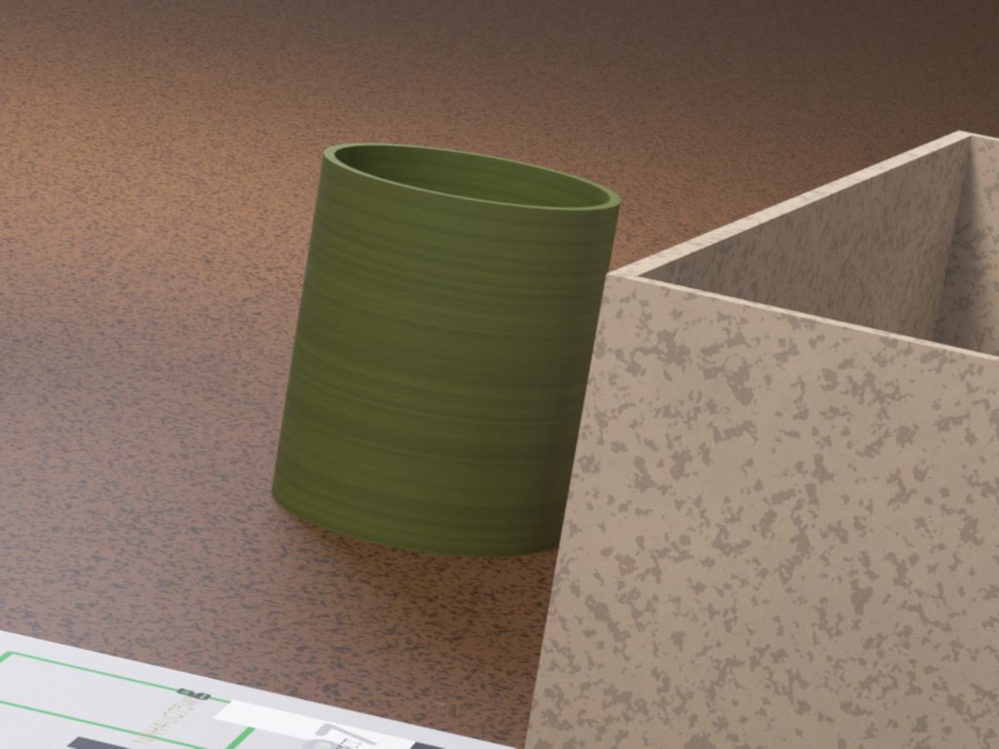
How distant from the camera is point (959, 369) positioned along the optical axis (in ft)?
2.46

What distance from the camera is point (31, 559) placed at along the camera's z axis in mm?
912

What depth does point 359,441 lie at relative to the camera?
3.217ft

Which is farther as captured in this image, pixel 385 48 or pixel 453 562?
pixel 385 48

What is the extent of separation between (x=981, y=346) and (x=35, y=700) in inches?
22.24

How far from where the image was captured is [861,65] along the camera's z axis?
239.0 centimetres

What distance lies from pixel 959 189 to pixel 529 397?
20.7 cm

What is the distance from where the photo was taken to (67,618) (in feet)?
2.85

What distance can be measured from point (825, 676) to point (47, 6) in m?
1.30

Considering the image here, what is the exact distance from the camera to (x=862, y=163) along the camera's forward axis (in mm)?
1911

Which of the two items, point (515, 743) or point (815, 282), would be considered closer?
point (515, 743)

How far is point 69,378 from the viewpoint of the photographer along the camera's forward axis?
1.12 metres

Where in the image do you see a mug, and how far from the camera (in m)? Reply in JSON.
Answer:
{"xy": [443, 349], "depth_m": 0.970}

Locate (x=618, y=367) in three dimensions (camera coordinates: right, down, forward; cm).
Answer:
(2.6, -0.2, 77.4)

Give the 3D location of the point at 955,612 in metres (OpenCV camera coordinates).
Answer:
(0.098, 0.051, 0.757)

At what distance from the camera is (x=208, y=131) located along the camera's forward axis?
165.1 centimetres

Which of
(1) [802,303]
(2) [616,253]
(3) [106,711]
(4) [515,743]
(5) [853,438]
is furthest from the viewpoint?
(2) [616,253]

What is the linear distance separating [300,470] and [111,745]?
1.293 feet
